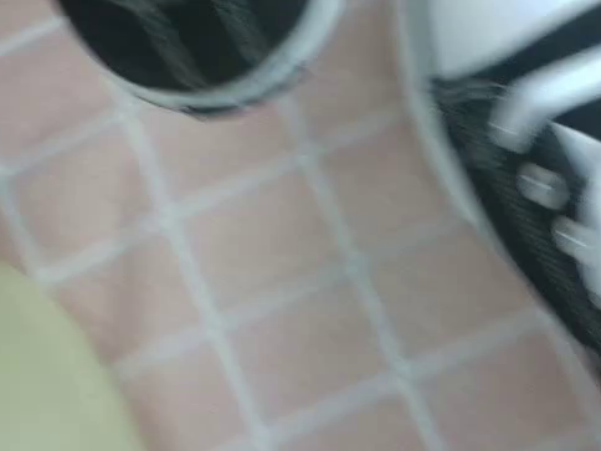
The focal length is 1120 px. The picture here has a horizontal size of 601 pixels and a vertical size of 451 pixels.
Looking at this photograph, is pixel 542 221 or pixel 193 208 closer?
pixel 542 221

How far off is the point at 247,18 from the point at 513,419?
0.159 m

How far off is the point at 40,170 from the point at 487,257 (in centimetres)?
14.4

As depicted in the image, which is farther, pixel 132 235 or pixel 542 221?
pixel 132 235

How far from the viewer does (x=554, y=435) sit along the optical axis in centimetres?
33.1

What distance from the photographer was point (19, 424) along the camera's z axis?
0.986ft

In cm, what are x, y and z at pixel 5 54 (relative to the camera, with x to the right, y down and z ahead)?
(-9.5, -5.5, 36.4)

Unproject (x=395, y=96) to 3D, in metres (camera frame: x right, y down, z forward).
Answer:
(0.029, -0.040, 0.345)

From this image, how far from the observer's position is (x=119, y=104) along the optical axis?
0.357 metres

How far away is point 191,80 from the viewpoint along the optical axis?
246mm

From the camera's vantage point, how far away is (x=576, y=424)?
13.01 inches

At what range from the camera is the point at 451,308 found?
338 millimetres

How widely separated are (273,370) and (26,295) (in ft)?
0.257

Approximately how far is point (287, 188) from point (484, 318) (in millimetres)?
72

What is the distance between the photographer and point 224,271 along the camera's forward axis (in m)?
0.348

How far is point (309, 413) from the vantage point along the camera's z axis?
34.1 centimetres

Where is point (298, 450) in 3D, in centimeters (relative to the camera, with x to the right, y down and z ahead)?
(-0.1, 6.9, 34.0)

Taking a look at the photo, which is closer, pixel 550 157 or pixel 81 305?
pixel 550 157

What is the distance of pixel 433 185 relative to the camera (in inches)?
13.45

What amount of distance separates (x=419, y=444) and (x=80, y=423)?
10.1cm

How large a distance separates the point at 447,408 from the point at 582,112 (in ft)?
0.364
